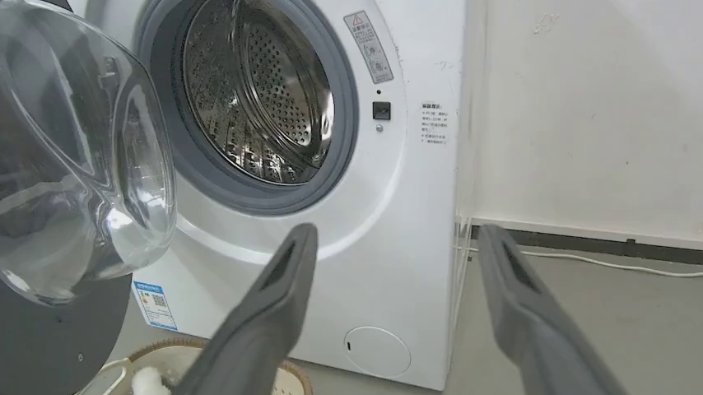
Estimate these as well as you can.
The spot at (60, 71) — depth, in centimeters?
38 cm
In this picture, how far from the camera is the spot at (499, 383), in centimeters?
68 cm
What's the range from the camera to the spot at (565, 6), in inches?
32 in
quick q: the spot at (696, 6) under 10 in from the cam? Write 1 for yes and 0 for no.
0
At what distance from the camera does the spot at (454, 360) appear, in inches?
29 in
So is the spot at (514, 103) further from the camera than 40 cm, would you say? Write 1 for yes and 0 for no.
1
